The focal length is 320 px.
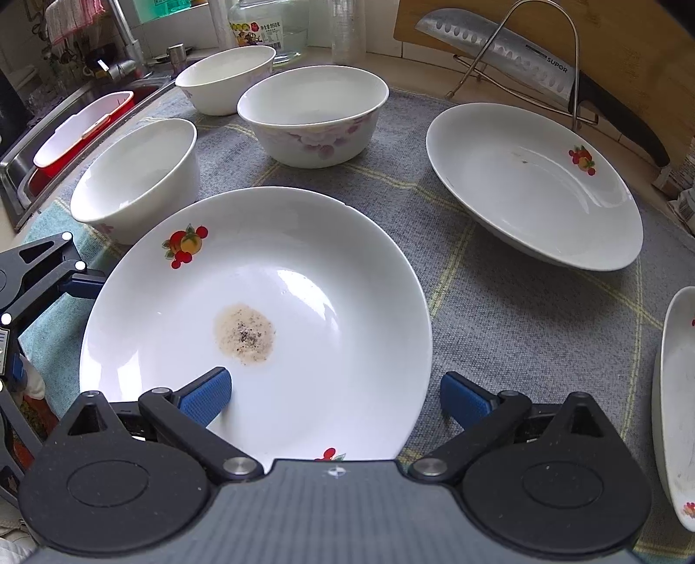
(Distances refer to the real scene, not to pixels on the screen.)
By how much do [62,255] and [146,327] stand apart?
82mm

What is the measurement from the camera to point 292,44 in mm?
346

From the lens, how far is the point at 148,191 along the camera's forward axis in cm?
15.9

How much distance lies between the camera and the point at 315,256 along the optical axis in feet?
0.58

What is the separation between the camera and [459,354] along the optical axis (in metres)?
0.16

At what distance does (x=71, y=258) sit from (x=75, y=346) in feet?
0.21

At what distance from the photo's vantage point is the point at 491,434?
0.214ft

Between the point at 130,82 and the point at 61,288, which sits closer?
the point at 61,288

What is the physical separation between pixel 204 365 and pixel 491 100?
38.2 centimetres

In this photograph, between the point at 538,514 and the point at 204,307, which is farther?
the point at 204,307

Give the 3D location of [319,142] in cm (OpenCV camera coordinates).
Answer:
(-1.2, -9.9, 19.1)

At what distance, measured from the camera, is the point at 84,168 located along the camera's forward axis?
0.27 meters

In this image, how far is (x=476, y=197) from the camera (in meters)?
0.20

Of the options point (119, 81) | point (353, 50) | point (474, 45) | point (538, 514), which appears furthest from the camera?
point (119, 81)

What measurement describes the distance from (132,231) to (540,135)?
33.7cm

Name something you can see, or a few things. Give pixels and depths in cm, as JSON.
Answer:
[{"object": "white plate", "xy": [303, 282], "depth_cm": 17.4}]

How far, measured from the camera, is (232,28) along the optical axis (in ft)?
1.04

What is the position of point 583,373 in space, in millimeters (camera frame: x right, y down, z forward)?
(144, 45, 145)
